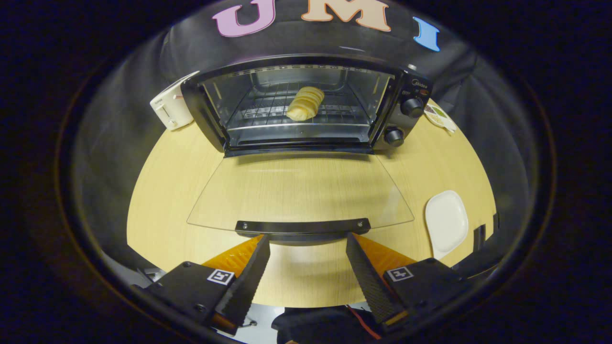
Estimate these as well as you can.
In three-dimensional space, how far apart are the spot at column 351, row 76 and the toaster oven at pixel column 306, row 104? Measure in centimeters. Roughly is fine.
21 cm.
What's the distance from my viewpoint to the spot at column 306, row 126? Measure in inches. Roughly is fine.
10 in.
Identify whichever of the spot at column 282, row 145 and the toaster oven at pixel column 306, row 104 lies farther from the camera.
The spot at column 282, row 145.
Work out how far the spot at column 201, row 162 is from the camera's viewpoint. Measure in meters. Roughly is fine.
0.28 m.
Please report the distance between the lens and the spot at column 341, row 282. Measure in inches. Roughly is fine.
6 in.
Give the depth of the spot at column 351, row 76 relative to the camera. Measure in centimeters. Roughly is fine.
30 cm.
